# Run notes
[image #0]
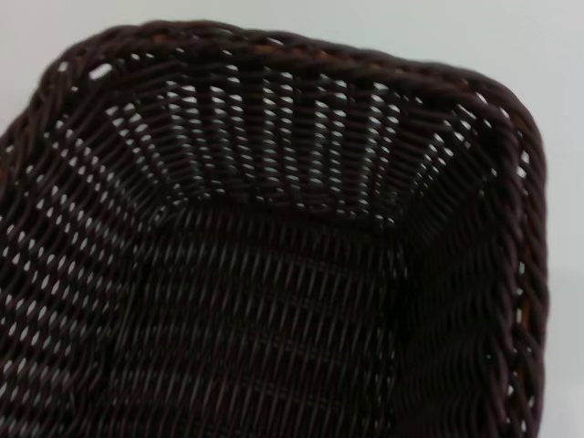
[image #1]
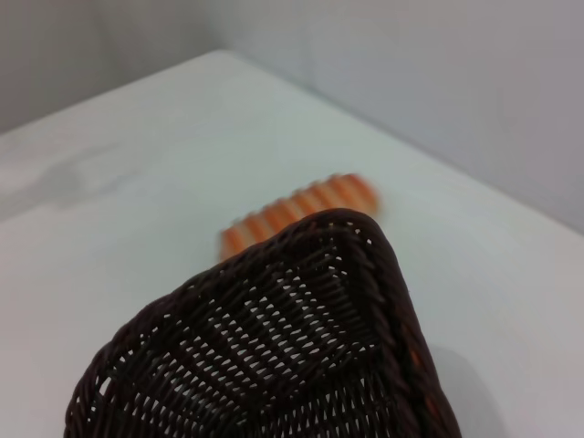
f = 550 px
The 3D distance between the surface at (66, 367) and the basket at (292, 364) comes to 0.182 m.
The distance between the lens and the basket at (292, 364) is 0.341 m.
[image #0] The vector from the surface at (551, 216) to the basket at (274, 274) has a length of 0.153 m.
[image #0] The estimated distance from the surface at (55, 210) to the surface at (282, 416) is 0.133 m.
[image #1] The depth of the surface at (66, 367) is 0.411 m.
